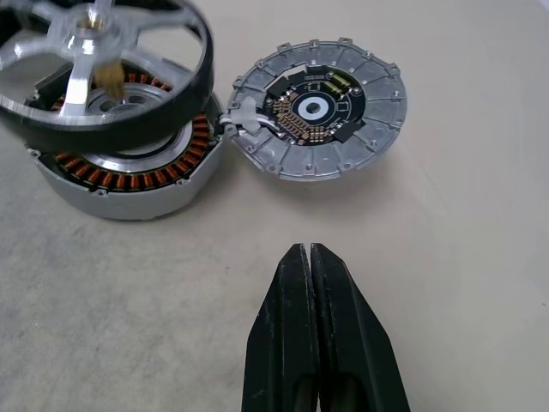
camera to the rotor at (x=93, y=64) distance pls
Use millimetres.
118mm

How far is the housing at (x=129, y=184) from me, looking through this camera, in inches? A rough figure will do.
6in

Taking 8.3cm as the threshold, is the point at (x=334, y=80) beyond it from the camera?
yes

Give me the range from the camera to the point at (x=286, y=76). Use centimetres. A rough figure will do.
18cm

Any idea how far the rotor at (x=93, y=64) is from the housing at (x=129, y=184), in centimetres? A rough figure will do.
5cm

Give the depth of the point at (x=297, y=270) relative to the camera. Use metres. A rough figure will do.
0.08m

